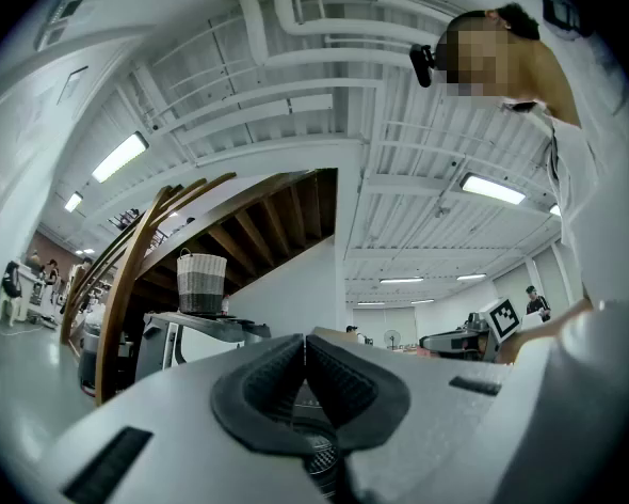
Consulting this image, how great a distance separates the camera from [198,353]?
69.2 centimetres

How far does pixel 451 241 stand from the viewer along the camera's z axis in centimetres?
291.0

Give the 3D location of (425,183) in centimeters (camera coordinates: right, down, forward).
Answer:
(128.3, -79.3, 158.7)

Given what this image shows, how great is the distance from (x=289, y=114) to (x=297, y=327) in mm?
2359

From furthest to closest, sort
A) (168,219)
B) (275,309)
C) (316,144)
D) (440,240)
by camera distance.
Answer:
(440,240) > (275,309) > (168,219) > (316,144)

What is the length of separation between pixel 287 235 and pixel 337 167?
1.095m

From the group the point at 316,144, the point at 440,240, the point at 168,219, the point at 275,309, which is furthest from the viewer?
the point at 440,240

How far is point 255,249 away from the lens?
71.28 inches

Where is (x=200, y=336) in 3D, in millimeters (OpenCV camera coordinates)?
(-656, 494, 740)

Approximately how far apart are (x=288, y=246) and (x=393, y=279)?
3.162 m

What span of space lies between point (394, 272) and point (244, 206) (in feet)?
13.218

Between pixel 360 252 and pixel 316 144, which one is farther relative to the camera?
pixel 360 252

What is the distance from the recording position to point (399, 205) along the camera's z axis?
2.084 metres

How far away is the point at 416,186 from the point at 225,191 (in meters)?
1.966

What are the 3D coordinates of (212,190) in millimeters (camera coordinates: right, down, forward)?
(-976, -604, 1339)

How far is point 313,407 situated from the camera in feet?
1.633

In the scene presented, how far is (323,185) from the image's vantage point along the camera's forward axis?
1733 millimetres

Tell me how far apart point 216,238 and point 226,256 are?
46.0 cm

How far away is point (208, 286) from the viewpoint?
100.3 cm

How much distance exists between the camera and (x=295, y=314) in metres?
2.107

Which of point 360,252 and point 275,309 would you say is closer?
point 275,309

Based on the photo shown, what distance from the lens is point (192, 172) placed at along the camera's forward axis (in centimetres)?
126.1

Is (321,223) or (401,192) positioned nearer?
(401,192)
